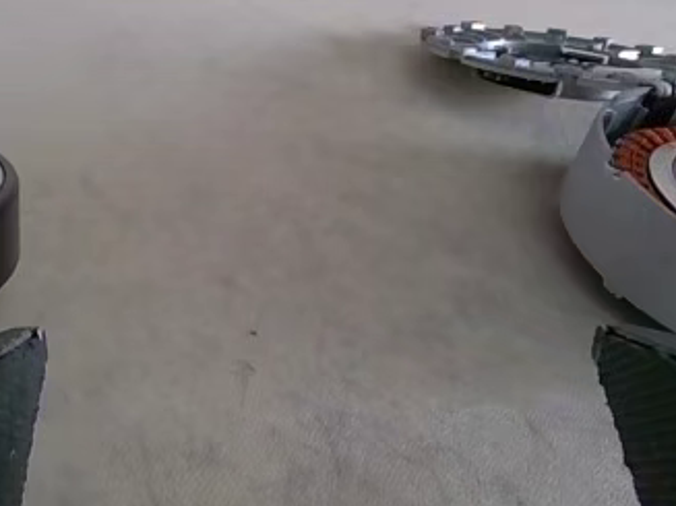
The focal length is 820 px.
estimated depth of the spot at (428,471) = 0.151 meters
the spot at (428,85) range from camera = 0.285 meters
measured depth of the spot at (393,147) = 0.246 meters
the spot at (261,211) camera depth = 0.203 meters
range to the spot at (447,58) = 0.307 meters
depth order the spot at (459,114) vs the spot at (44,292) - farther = The spot at (459,114)
